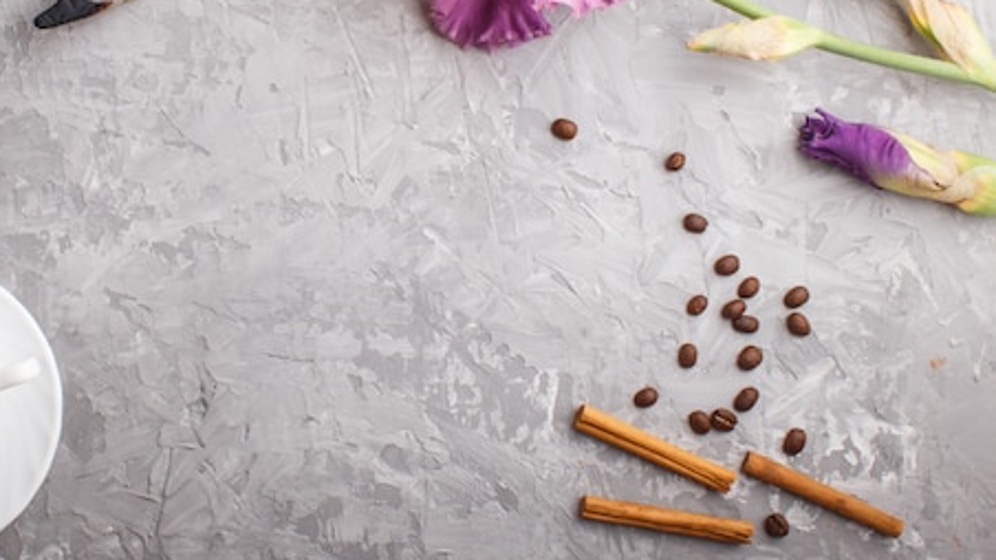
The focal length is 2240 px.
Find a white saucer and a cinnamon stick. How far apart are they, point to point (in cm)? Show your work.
White saucer: at (7, 420), depth ~ 106.5 cm
Cinnamon stick: at (666, 519), depth ~ 109.2 cm
Offset across the image ~ 32.1 cm
Depth offset = 109.2 - 106.5 = 2.7 cm
Distance = sqrt(offset across the image**2 + depth offset**2) = sqrt(32.1**2 + 2.7**2) = 32.2 cm
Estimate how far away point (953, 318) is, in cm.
111.3
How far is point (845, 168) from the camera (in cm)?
110.5
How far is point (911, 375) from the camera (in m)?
1.112
